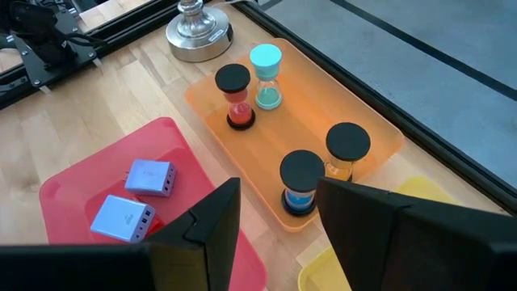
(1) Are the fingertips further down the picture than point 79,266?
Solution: no
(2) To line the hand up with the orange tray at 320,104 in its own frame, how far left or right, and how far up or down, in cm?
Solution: 9.2 cm to the right, 3.4 cm down
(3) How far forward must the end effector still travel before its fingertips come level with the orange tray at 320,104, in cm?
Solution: 33.3 cm
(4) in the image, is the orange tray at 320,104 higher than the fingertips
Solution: yes
